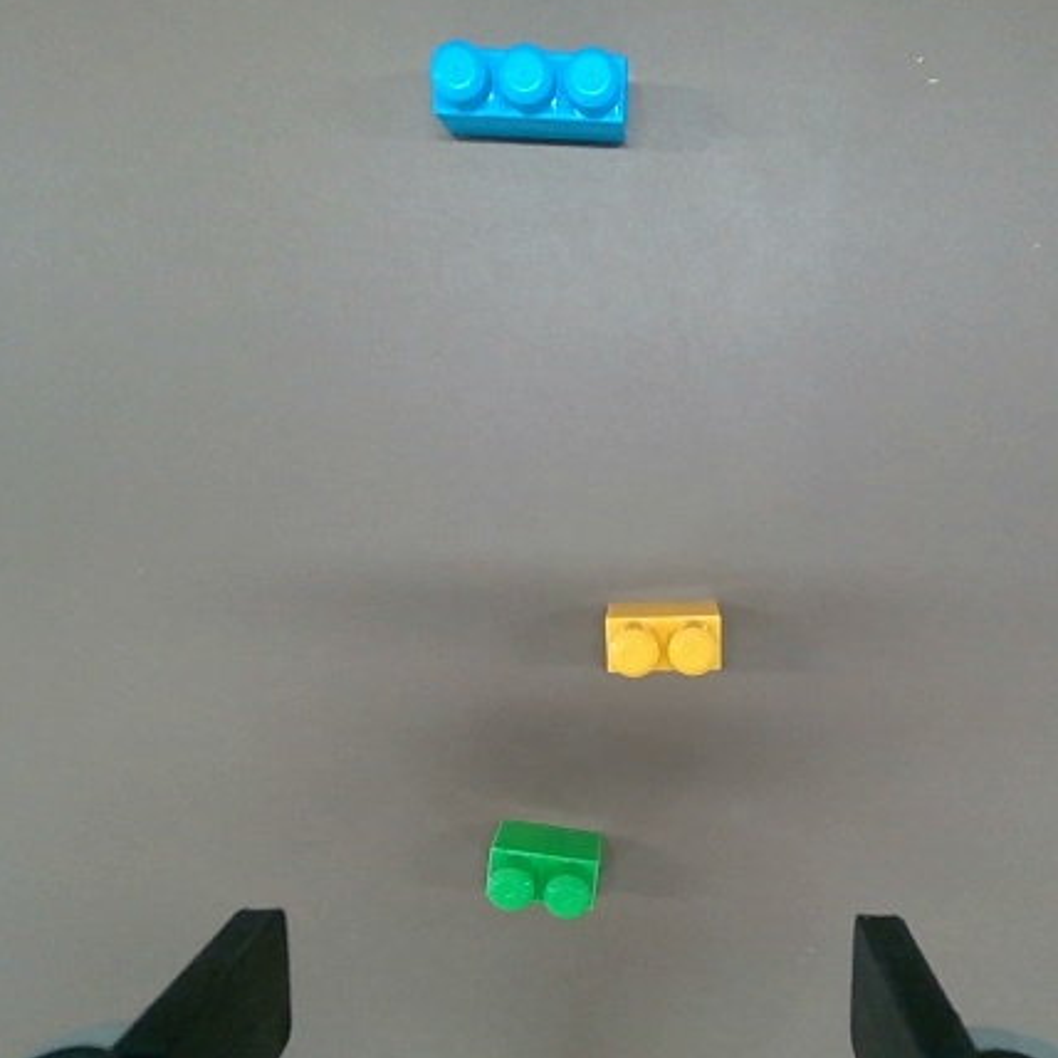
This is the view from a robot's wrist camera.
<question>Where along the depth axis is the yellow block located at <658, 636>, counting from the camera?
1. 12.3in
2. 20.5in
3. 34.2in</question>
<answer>2</answer>
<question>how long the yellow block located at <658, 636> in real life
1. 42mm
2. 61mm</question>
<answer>2</answer>
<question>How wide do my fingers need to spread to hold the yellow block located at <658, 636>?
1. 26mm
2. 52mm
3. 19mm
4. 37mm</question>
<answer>4</answer>
